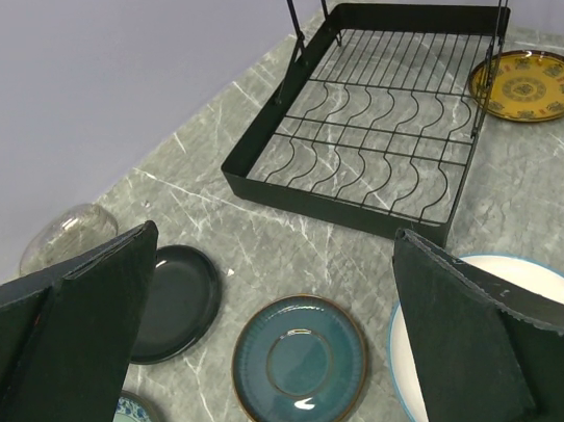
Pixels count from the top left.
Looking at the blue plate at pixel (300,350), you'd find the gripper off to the left in this shot.
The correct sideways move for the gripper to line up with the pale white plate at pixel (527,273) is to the right.
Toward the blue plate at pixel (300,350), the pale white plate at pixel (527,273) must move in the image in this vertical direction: down.
